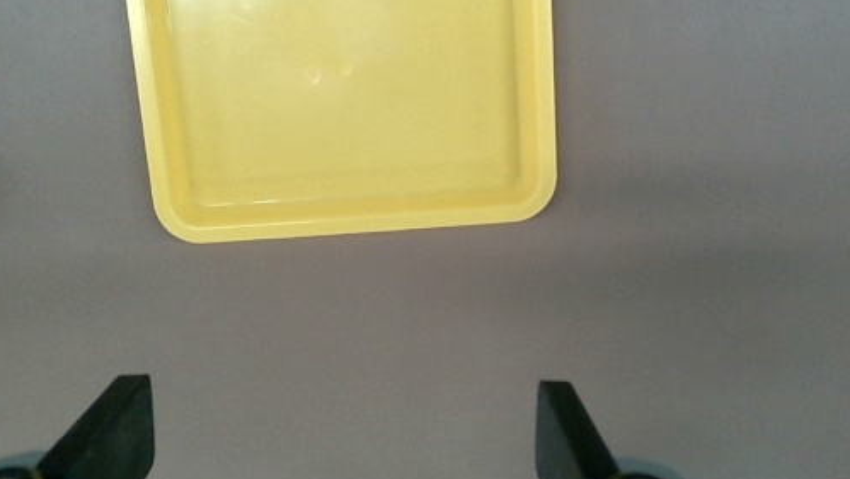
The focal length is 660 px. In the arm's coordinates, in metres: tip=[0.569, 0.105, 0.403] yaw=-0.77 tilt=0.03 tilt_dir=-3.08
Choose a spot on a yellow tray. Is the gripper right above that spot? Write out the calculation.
Yellow tray: pixel (343, 57)
Going straight down, the gripper lands at: (386, 157)
Error right in the image ≈ -0.035 m
Error up in the image ≈ 0.086 m
Image right, in the arm's axes = (cos(yaw), sin(yaw)) = (cos(-0.77), sin(-0.77)) = (0.718, -0.696)
Image up, in the arm's axes = (-sin(yaw), cos(yaw)) = (0.696, 0.718)
Move = error right * image right + error up * image up = -0.035 * (0.718, -0.696) + 0.086 * (0.696, 0.718) = (0.035, 0.086) m
New position = tip + move = (0.569, 0.105) + (0.035, 0.086) = (0.604, 0.191) m
Distance to move = sqrt(0.035^2 + 0.086^2) = 0.093 m
Lined up (within 0.02 m)? 0.093 >= 0.02, so no
